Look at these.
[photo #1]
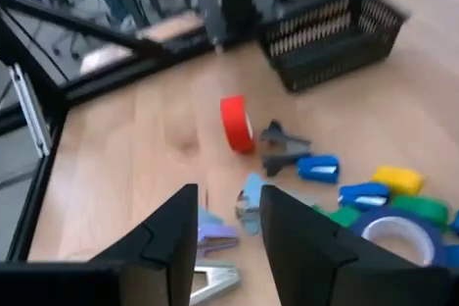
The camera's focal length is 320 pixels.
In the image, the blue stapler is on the right.
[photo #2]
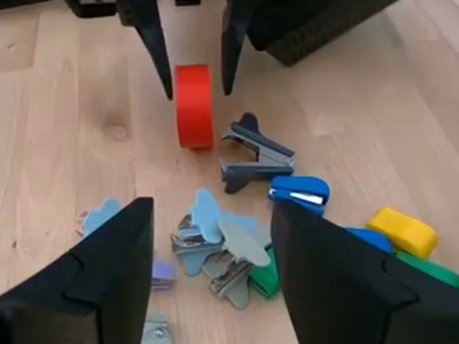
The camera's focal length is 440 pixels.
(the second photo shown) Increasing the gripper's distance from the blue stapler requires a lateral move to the left.
